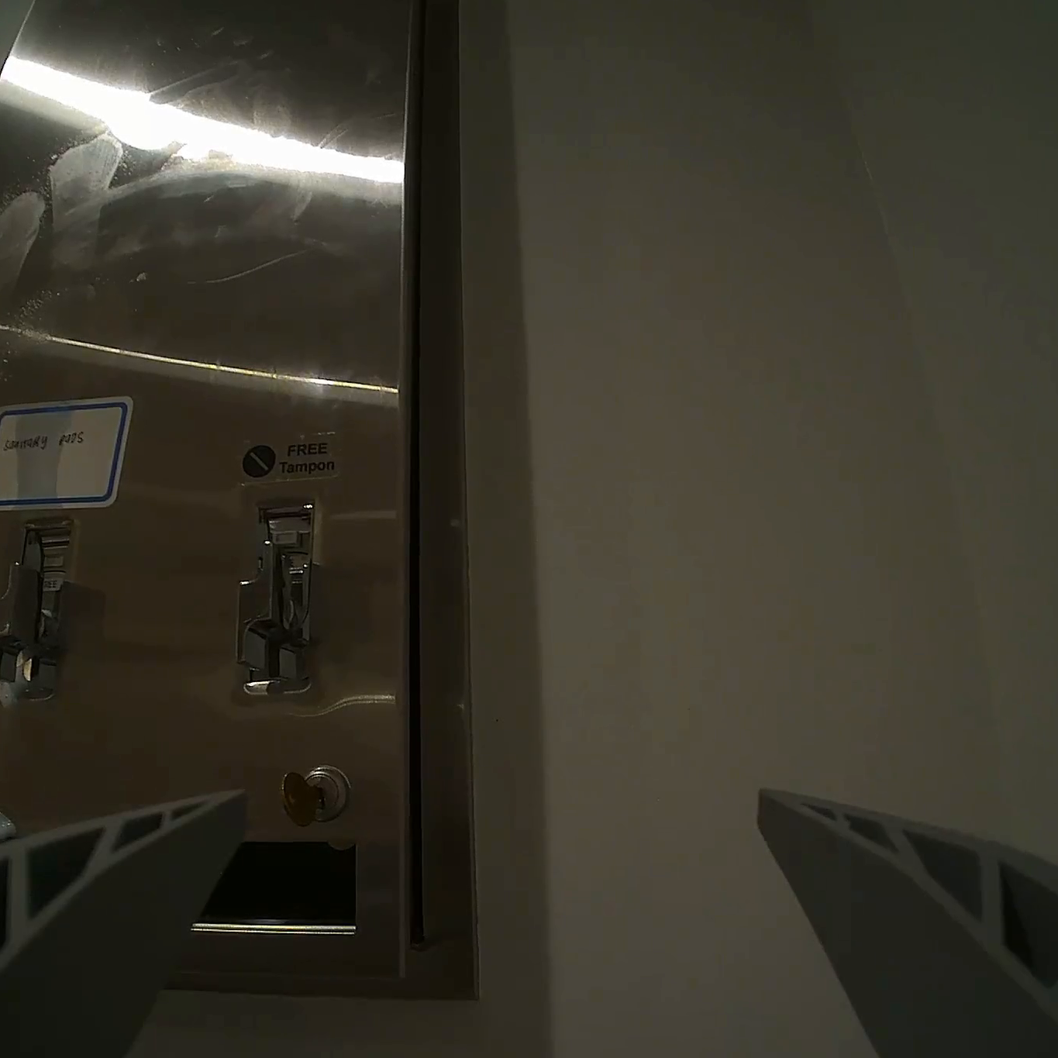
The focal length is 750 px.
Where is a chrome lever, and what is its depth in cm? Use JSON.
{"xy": [271, 645], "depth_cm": 32.1}
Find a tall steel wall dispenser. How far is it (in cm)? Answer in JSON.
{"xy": [168, 538], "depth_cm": 34.1}
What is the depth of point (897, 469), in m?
0.376
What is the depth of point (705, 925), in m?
0.327
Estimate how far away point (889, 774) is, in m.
0.337
